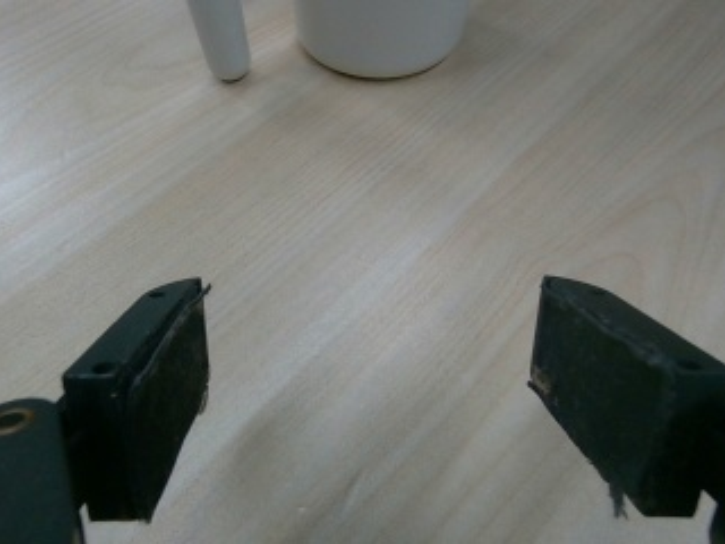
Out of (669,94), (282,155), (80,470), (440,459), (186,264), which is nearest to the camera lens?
(80,470)

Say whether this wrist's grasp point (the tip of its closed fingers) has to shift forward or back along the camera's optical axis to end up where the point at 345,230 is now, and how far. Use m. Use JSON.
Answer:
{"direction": "forward", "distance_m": 0.044}

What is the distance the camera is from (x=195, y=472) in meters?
0.117

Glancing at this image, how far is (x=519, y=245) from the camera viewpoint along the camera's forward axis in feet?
0.512

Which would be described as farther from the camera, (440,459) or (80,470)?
(440,459)

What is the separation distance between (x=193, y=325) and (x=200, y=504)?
0.052 metres

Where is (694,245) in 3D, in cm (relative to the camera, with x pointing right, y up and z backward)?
(10.2, 0.8, -15.8)

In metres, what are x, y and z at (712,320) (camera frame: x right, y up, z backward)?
(0.098, -0.014, -0.144)

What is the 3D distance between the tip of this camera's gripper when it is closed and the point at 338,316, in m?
0.029

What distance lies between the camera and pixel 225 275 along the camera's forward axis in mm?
148

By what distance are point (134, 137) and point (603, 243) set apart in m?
0.167

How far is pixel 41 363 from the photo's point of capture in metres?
0.131

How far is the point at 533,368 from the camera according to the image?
0.330 feet

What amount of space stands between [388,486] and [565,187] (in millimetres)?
113

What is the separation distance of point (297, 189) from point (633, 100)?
13.4 centimetres

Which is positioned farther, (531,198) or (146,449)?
(531,198)

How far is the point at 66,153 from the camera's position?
0.570ft

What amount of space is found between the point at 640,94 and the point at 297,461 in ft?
0.608

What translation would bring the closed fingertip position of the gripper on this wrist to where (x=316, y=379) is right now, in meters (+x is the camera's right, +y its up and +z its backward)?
(-0.015, -0.021, -0.017)

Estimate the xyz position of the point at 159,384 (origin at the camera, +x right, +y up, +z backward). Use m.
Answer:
(-0.031, -0.017, -0.074)

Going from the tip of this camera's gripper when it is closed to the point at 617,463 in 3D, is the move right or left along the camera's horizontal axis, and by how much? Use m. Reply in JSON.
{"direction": "right", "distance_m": 0.036}

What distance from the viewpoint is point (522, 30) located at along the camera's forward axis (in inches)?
8.57

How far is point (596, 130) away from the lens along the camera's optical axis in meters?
0.184

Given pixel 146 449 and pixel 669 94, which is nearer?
pixel 146 449

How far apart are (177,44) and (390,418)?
0.602 feet

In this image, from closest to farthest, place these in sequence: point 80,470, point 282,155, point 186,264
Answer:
point 80,470, point 186,264, point 282,155

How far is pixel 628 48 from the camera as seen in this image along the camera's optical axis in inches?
8.32
